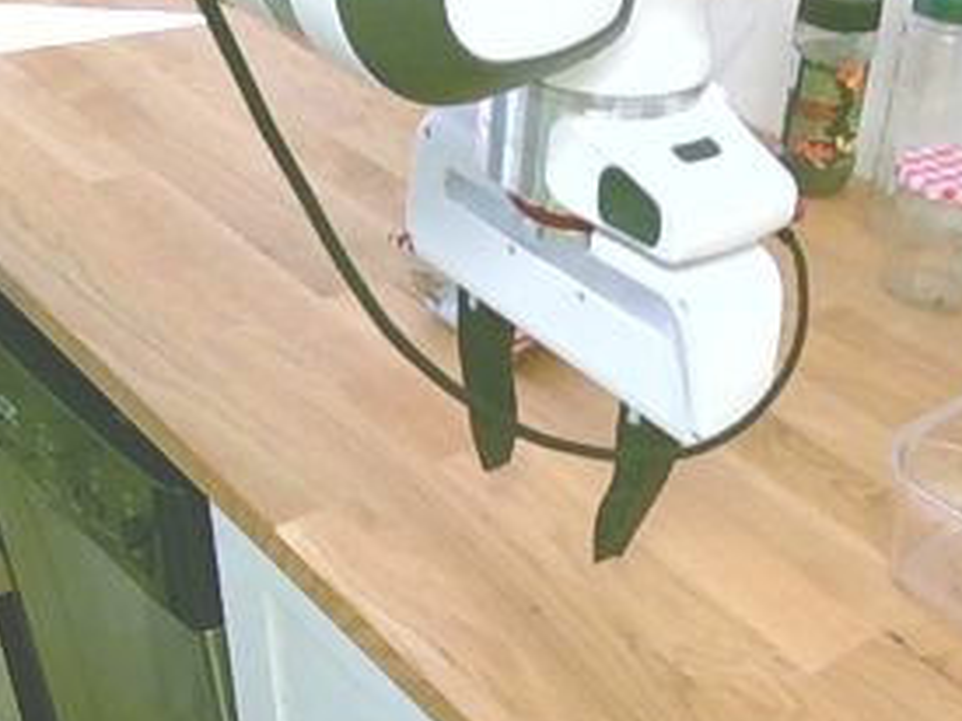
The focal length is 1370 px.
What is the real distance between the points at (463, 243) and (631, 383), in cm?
11.3
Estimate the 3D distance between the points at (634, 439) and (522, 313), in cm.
7.5
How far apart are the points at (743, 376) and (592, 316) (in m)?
0.071
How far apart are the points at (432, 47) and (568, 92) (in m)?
0.091
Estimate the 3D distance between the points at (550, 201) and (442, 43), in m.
0.115
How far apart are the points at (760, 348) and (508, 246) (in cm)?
12.6
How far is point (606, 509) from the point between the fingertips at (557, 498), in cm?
5.3
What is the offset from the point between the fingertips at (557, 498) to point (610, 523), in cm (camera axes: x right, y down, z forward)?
2.7, 1.2, -4.4
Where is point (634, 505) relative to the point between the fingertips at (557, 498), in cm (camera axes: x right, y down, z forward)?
3.8, 0.4, -4.5
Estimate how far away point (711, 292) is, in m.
0.505
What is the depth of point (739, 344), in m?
0.523
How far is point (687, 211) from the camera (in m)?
0.487
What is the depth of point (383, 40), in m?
0.409
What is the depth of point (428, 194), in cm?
61.3
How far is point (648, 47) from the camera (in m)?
0.491
